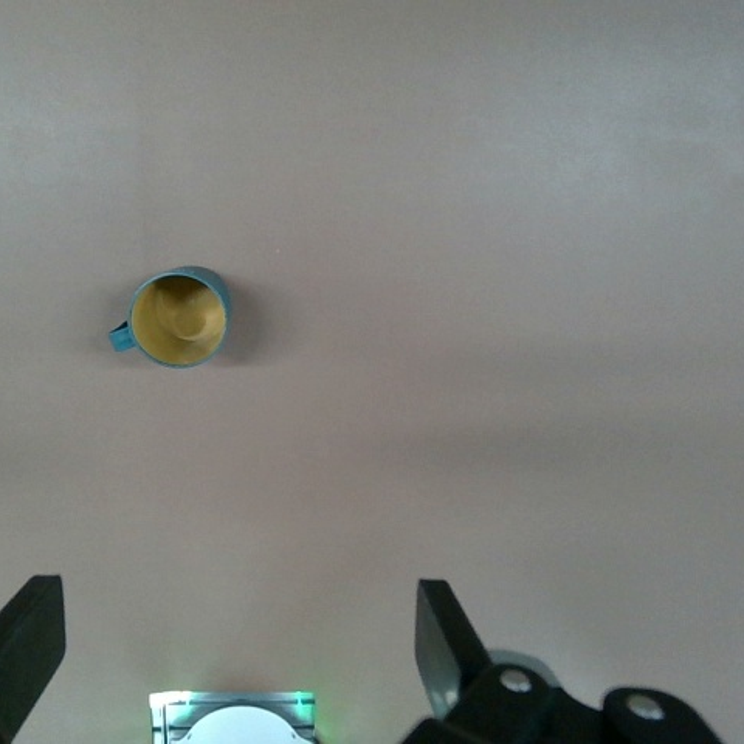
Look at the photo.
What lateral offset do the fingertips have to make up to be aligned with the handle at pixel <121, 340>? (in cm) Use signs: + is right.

-12.8

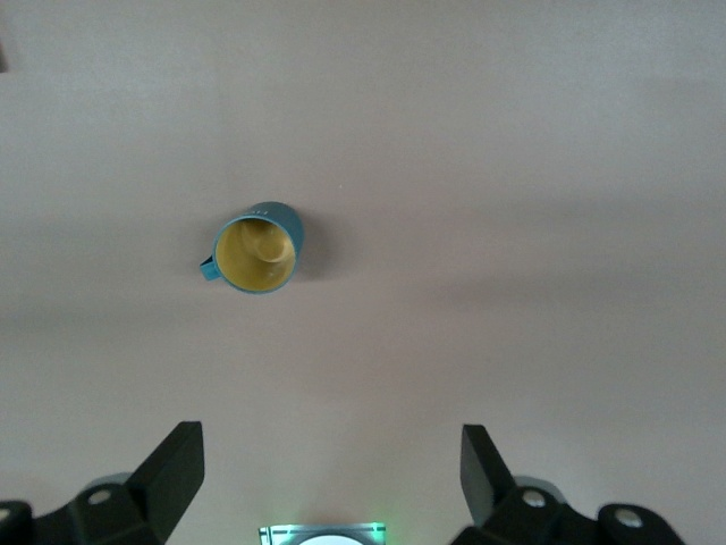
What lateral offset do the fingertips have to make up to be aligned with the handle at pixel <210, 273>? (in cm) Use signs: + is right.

-14.7

